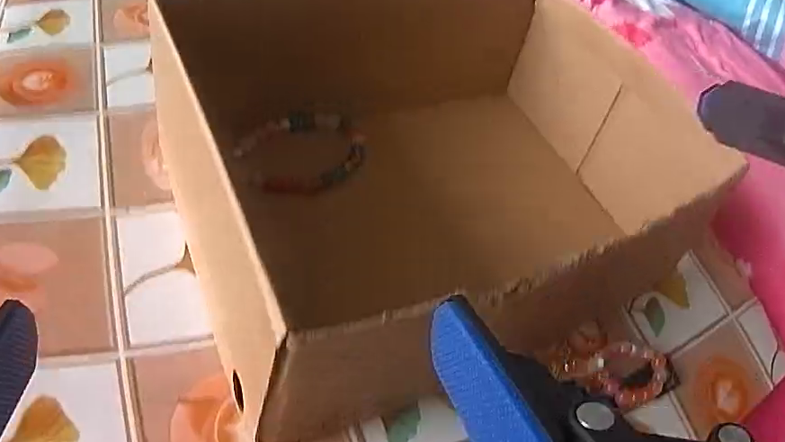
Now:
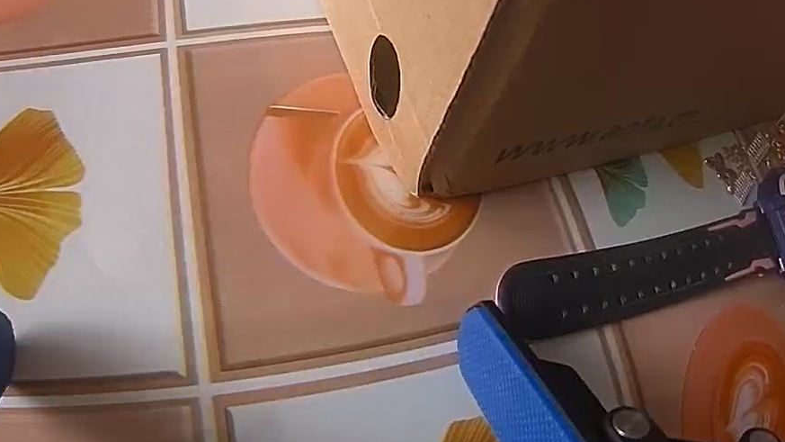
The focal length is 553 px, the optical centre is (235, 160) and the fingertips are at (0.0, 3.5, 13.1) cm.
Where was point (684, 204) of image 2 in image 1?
[447, 429]
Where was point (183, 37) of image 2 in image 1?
[129, 350]
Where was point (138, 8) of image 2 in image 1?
[99, 327]
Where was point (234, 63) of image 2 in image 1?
[159, 368]
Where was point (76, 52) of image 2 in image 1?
[65, 358]
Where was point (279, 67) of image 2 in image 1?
[186, 369]
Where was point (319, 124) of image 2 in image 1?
[208, 405]
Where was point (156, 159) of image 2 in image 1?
[119, 427]
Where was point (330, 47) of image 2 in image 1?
[215, 356]
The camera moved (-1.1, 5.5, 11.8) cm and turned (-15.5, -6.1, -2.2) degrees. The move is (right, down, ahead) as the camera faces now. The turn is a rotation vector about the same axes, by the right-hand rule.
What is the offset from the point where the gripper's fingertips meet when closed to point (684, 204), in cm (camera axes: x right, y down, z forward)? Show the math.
Match in image 1: (447, 429)
Lens distortion: too large to triangulate
Depth by eye: about 12.6 cm
Right of the camera: about 13.6 cm
Down from the camera: about 1.3 cm
Offset = (right, down, depth) - fingertips = (13.6, 1.3, 12.6) - (0.0, 3.5, 13.1) = (13.6, -2.2, -0.5) cm
Would closing now pinch that exact spot? no
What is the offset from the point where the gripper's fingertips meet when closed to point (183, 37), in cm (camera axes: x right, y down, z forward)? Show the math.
Match in image 1: (129, 350)
Lens distortion: too large to triangulate
Depth by eye: about 15.8 cm
Right of the camera = (x - centre x) * depth / focal length = (183 - 235) * 15.8 / 553 = -1.5 cm
Down from the camera = (y - centre y) * depth / focal length = (37 - 160) * 15.8 / 553 = -3.5 cm
Offset = (right, down, depth) - fingertips = (-1.5, -3.5, 15.8) - (0.0, 3.5, 13.1) = (-1.5, -7.0, 2.7) cm
Would closing now pinch that exact spot? no
